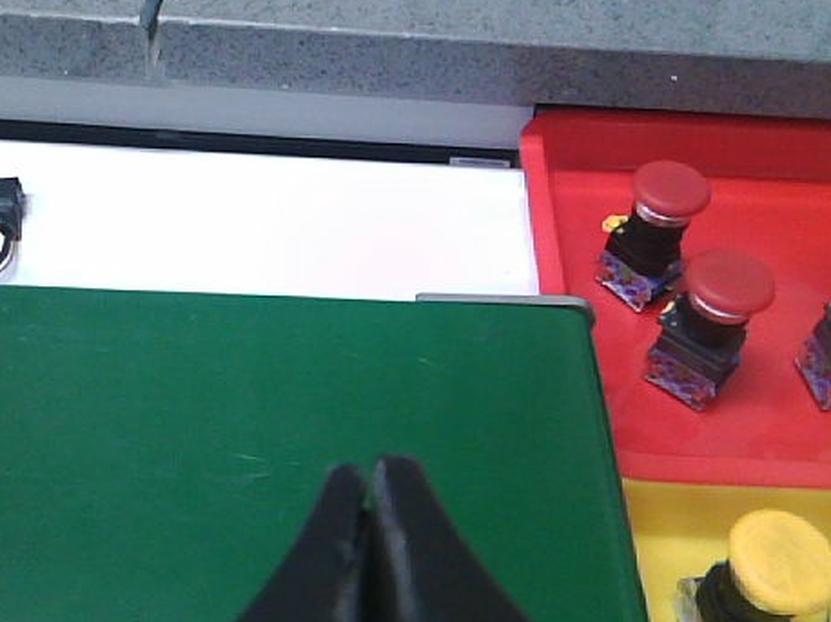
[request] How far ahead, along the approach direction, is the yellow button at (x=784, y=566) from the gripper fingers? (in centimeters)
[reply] 15.6 cm
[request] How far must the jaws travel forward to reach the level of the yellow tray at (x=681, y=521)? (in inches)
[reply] 9.1 in
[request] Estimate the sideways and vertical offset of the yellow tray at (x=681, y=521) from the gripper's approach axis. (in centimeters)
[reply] right 13.1 cm, down 16.0 cm
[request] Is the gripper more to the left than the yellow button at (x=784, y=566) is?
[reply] yes
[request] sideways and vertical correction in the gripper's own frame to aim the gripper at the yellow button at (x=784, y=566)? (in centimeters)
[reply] right 13.7 cm, down 12.5 cm
